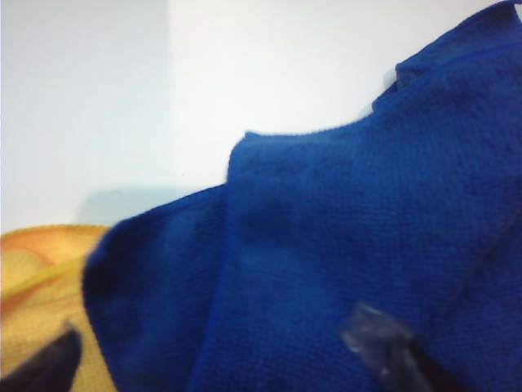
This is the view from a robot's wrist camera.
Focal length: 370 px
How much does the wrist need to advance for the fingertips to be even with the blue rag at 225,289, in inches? 1.2 in
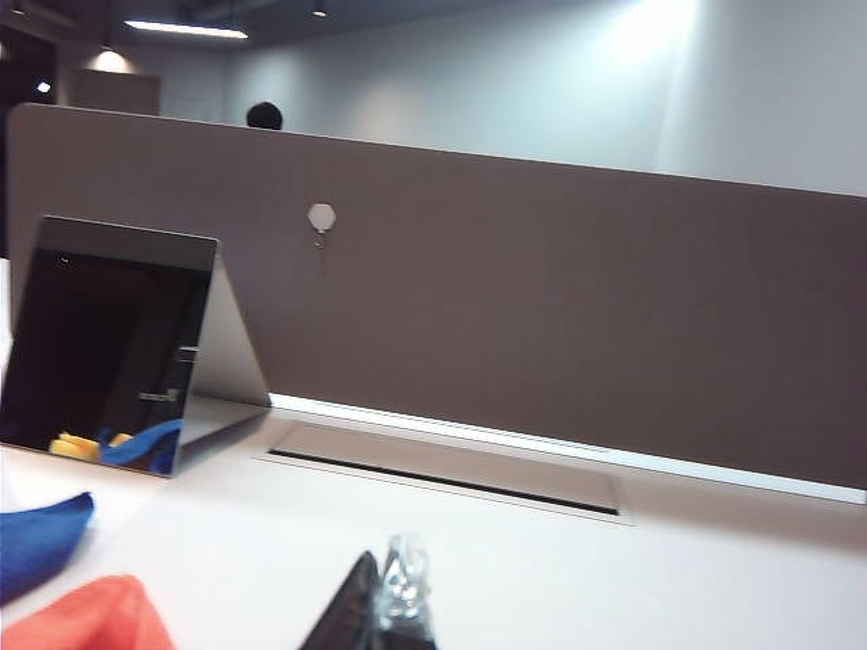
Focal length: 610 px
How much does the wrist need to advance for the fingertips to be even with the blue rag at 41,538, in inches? 8.6 in
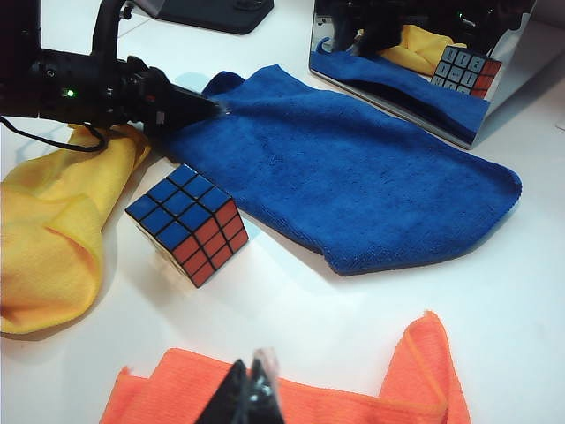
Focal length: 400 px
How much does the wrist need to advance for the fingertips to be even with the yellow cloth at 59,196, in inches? 9.6 in
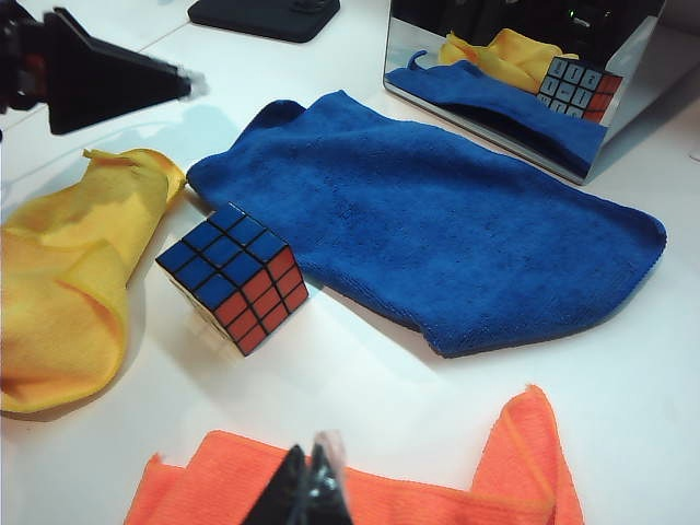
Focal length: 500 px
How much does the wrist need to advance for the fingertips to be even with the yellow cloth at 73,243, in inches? 9.6 in
